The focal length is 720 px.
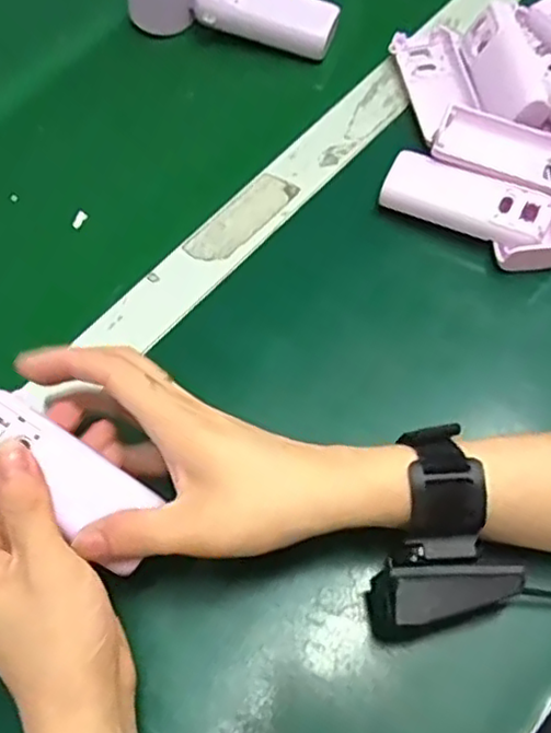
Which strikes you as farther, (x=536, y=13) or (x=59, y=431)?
(x=536, y=13)

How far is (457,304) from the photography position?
1.547 ft

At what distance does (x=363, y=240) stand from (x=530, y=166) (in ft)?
0.384

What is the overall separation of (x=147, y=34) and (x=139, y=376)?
0.371m

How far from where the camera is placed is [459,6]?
1.924 feet

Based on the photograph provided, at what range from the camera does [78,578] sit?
0.303 meters

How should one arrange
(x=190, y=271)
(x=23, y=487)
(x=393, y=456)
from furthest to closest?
(x=190, y=271), (x=393, y=456), (x=23, y=487)

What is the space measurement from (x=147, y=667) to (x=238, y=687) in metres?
0.050

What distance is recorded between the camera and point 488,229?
47.1 centimetres

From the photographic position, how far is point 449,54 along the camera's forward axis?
1.817 feet

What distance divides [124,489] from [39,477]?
41 mm

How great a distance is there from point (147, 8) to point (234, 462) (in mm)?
410

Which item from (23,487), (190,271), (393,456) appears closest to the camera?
(23,487)

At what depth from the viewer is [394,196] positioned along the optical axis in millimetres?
483

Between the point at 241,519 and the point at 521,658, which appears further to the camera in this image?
the point at 521,658

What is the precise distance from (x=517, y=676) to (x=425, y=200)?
0.947 ft

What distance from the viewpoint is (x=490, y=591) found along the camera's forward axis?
1.146 ft

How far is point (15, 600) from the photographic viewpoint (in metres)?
0.285

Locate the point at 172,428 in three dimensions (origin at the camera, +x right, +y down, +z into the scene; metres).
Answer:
(-0.048, 0.029, 0.328)

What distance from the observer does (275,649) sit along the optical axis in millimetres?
367

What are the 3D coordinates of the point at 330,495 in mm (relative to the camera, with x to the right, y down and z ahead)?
(25, 61, 335)

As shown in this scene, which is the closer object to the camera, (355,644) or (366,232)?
(355,644)

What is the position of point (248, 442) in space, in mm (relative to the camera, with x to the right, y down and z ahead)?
(-13, 36, 336)
